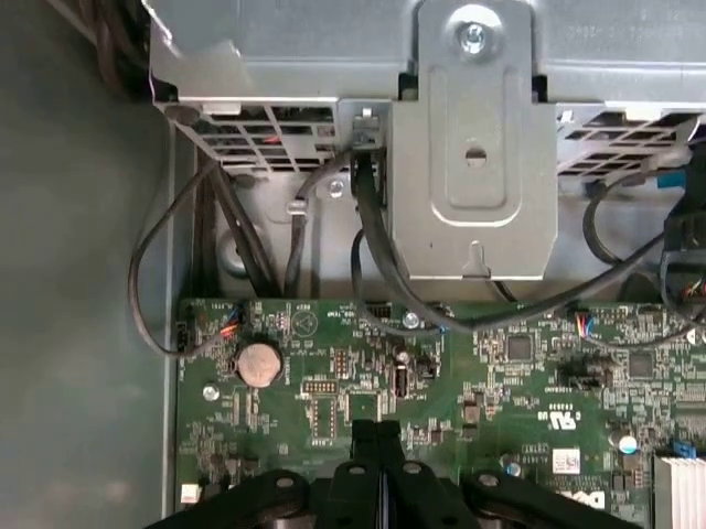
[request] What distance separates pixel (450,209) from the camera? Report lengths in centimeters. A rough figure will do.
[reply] 13cm.
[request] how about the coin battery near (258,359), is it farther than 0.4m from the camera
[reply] Nope.
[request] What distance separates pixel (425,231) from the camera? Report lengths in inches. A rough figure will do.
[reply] 5in.
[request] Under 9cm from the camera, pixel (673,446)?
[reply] Nope.
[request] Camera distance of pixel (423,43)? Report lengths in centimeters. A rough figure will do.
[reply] 13cm.
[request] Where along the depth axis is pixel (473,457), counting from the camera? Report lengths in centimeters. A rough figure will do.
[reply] 21cm.
